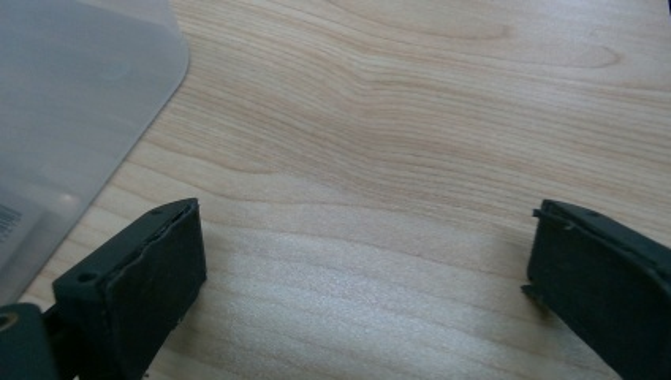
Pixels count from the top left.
Q: Find out if the spot at <651, 121> is farther than 280 mm from the camera
(A) Yes
(B) No
A: (B)
Q: Find out if the spot at <369, 127> is farther than 200 mm from the camera
(A) No
(B) Yes
A: (A)
Q: Find out if the spot at <492, 103> is farther than 70 mm from the camera
(A) No
(B) Yes
A: (B)
Q: Find out if the spot at <127, 179> is farther than 58 mm from the camera
(A) No
(B) Yes
A: (B)
Q: Find out if the spot at <424, 304> is farther than 50 mm from the camera
(A) Yes
(B) No
A: (A)
Q: Find out if the spot at <263, 144> is farther than 50 mm from the camera
(A) Yes
(B) No
A: (A)
Q: Give the depth of the spot at <157, 290> relative to the camera.
(A) 33 mm
(B) 138 mm
(C) 67 mm
A: (C)
